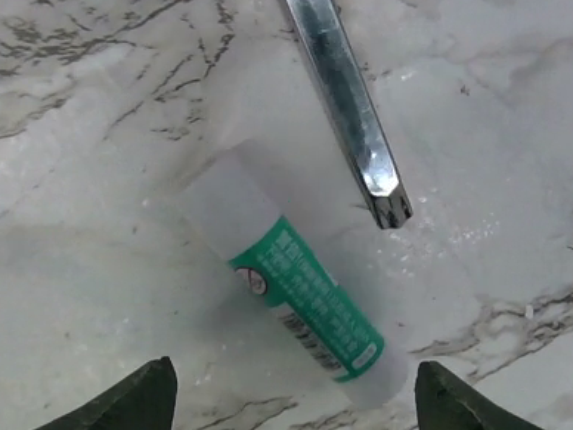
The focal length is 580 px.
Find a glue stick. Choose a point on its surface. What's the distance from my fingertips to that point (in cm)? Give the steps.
Where the fingertips would meet: pixel (293, 377), depth ~ 14.9 cm
Glue stick: pixel (238, 219), depth ~ 15.8 cm
Forward = object depth - fingertip depth = 15.8 - 14.9 = 0.9 cm
Right of the fingertips ~ -1.5 cm
Down from the fingertips ~ -4.2 cm
Distance = sqrt(forward**2 + right**2 + down**2) = sqrt(0.9**2 + (-1.5)**2 + (-4.2)**2) = 4.5 cm
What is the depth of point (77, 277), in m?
0.16
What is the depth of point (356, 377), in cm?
17.5
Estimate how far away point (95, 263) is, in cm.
16.1
